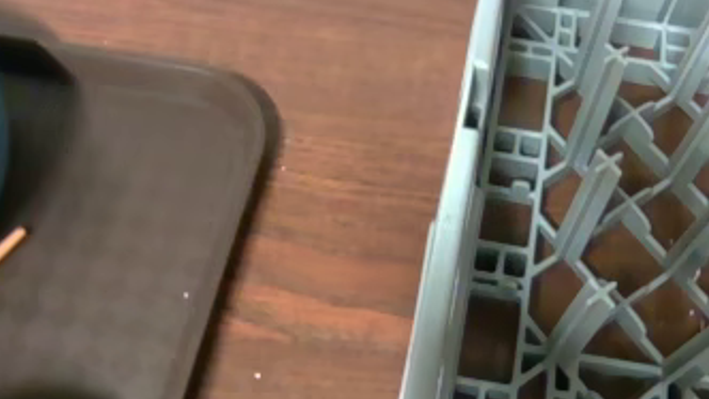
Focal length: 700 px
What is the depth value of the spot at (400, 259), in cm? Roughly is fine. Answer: About 34 cm from the camera.
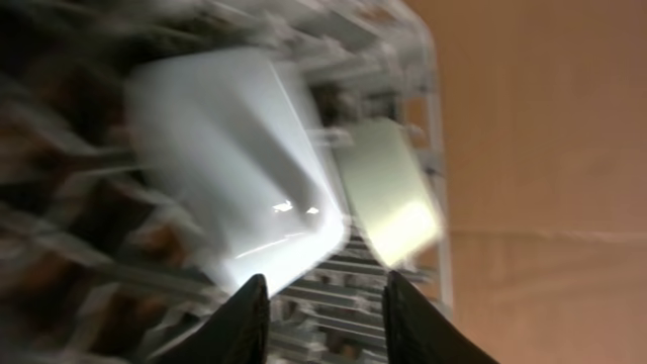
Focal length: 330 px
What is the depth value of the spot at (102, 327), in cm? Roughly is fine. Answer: About 16 cm from the camera.
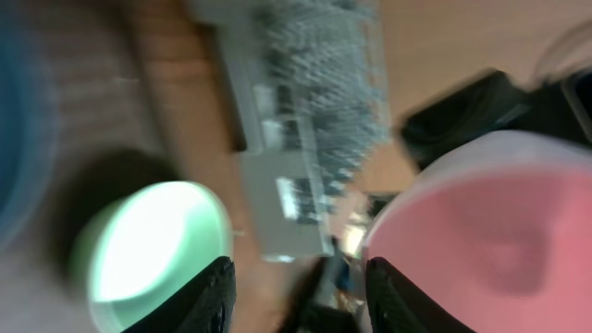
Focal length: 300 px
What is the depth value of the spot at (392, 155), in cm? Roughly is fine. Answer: About 88 cm from the camera.
